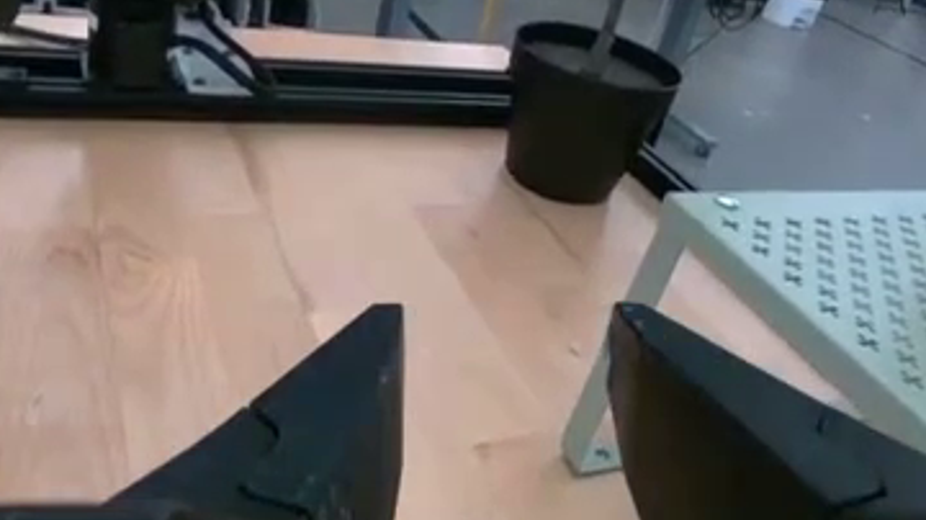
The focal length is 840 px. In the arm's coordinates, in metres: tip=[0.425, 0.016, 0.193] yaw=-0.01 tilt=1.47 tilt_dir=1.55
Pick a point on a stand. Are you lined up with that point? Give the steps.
Stand: at (880, 292)
Spot straight below the gripper: below the picture
Offset right in the picture ≈ 0.151 m
Offset up in the picture ≈ 0.140 m
Picture right, in the arm's axes = (cos(yaw), sin(yaw)) = (cos(-0.01), sin(-0.01)) = (1.000, -0.010)
Picture up, in the arm's axes = (-sin(yaw), cos(yaw)) = (0.010, 1.000)
Move = offset right × picture right + offset up × picture up = 0.151 × (1.000, -0.010) + 0.140 × (0.010, 1.000) = (0.152, 0.138) m
Target = tip + move = (0.425, 0.016) + (0.152, 0.138) = (0.577, 0.154) m
Distance to move = √(0.152² + 0.138²) = 0.205 m
Lined up (within 0.02 m)? 0.205 ≥ 0.02, so no
